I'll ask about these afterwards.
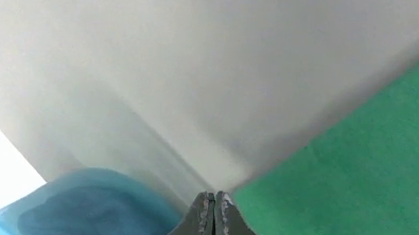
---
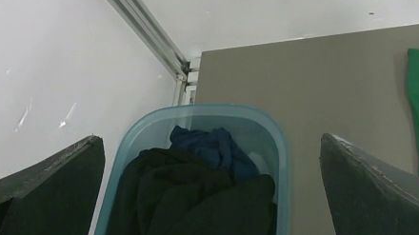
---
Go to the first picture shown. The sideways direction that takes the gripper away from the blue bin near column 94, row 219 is right.
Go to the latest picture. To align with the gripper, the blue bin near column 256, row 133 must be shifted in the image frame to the left.
